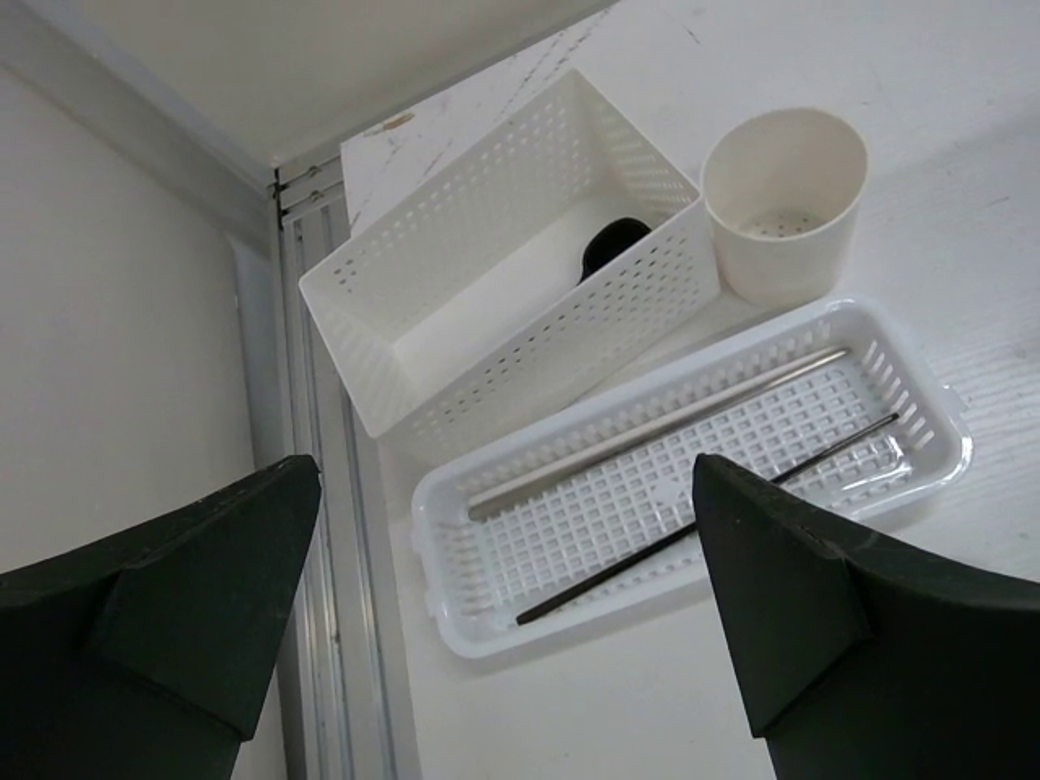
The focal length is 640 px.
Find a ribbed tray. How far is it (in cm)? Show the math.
Pixel: (910, 382)
Edges: (425, 567), (929, 379)
Size in the image = sqrt((929 - 425)^2 + (567 - 379)^2) = 538 px
True size: about 26.8 cm
Depth = focal length * true size / size in the image = 640 * 26.8 / 538 = 31.9 cm
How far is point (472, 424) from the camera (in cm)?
34.9
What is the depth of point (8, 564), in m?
0.33
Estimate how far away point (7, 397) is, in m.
0.36
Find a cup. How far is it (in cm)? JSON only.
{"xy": [784, 195], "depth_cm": 36.6}
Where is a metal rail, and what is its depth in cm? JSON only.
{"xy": [337, 592], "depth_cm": 42.6}
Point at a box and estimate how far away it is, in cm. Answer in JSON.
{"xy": [504, 342], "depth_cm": 30.5}
